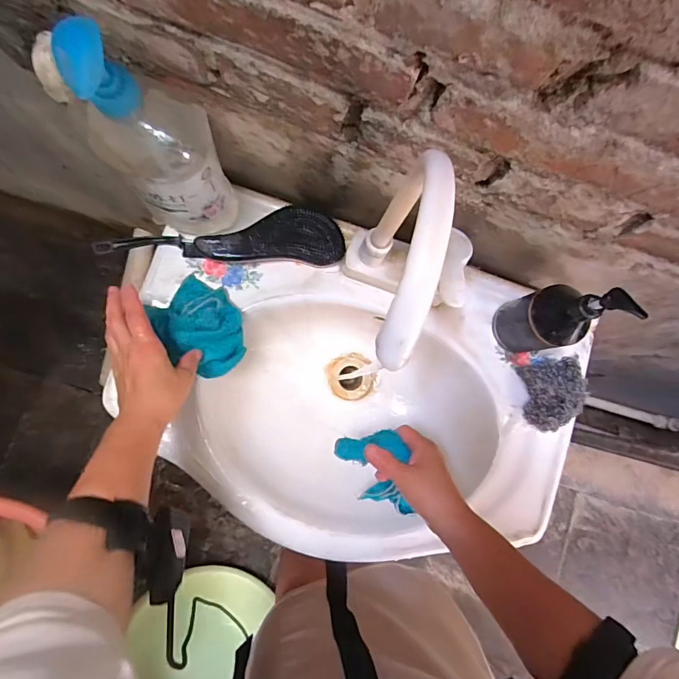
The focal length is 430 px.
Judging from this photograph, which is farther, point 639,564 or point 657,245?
point 639,564

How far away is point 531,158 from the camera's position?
33.9cm

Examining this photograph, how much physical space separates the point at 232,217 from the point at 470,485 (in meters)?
0.49

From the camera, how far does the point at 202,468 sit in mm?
527

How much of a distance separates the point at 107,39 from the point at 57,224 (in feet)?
3.45

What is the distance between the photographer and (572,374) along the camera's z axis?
0.56 m

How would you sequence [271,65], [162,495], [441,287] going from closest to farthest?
[271,65], [441,287], [162,495]

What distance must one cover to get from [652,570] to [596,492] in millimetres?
320

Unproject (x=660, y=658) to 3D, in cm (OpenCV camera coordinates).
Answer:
(22.9, 22.7, 30.3)

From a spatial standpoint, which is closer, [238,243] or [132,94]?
[132,94]

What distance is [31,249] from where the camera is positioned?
1235 millimetres

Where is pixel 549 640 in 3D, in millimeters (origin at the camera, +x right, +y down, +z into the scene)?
(173, 248, 351)

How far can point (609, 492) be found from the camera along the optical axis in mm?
1326

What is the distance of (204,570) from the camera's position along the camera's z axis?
100.7 cm

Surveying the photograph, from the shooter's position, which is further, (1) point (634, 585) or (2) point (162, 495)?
(1) point (634, 585)

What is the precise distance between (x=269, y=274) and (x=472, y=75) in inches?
13.35

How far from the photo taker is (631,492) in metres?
1.34

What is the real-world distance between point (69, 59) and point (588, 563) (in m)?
1.68

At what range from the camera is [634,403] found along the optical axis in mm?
1256

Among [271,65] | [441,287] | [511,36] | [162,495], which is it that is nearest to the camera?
[511,36]

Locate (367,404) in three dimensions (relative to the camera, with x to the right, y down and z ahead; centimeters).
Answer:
(4.4, 10.3, 67.8)

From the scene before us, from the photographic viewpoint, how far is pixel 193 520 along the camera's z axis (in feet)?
3.94

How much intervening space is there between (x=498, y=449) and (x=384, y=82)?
1.528 feet
